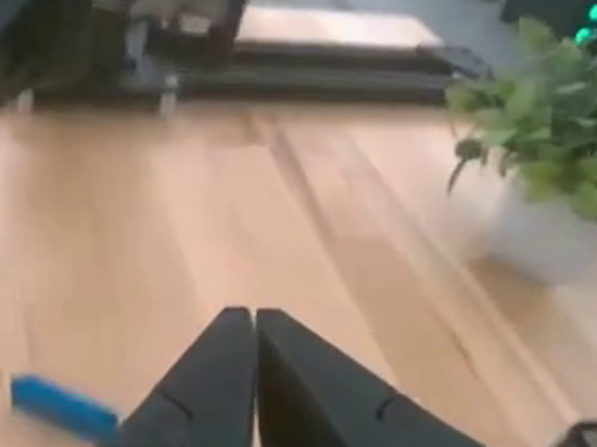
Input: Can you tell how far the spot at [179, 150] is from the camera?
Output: 46.5 centimeters
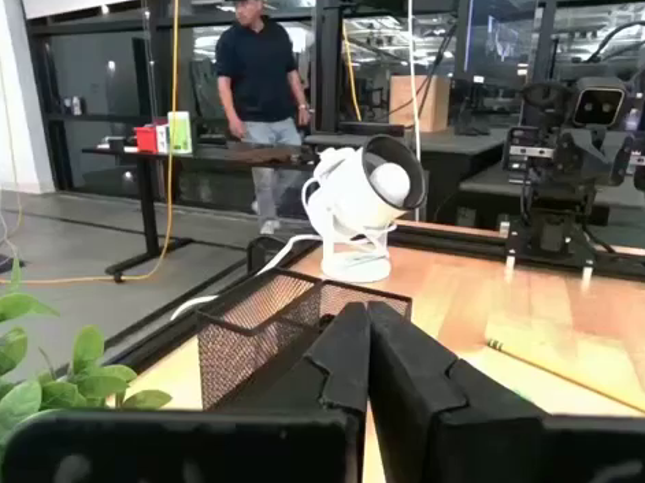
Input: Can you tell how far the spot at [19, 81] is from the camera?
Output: 400.9 centimeters
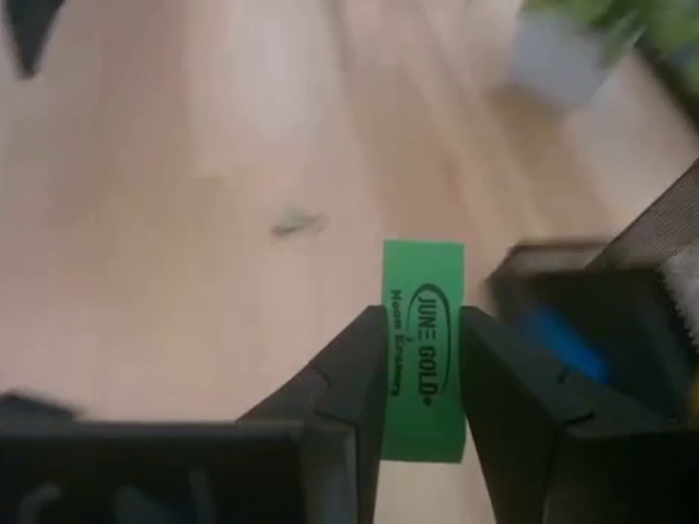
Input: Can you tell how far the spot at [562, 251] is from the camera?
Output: 21.8 centimeters
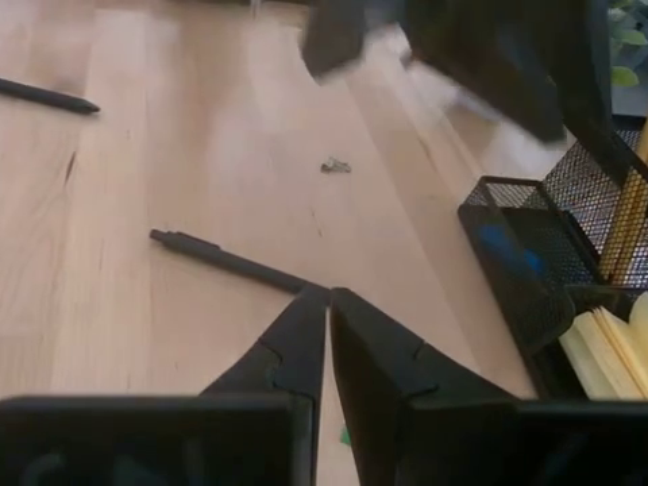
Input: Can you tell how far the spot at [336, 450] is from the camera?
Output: 21.8 centimeters
